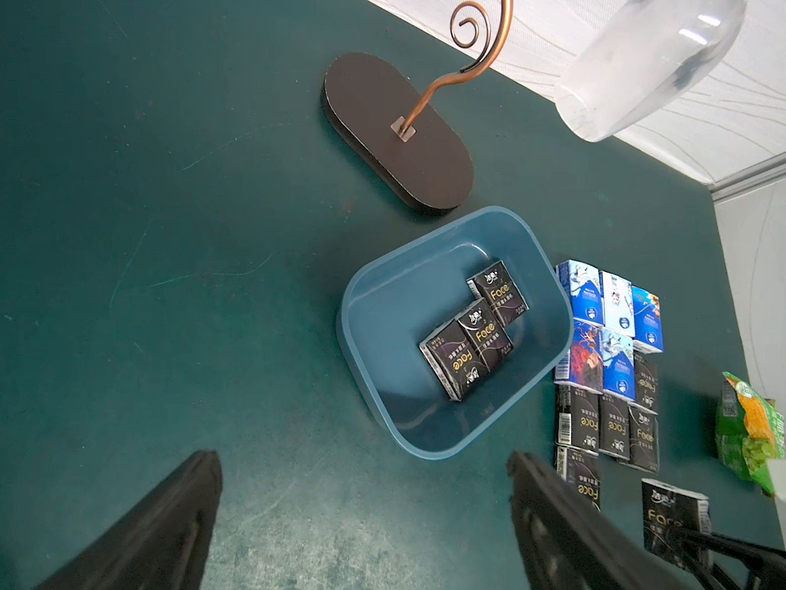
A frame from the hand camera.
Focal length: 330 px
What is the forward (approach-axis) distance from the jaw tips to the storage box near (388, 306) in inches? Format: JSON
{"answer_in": 9.5}

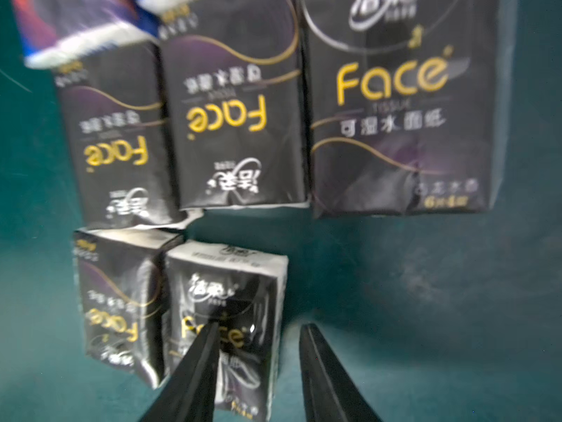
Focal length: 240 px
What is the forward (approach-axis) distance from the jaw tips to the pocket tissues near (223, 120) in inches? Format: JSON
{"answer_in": 0.7}

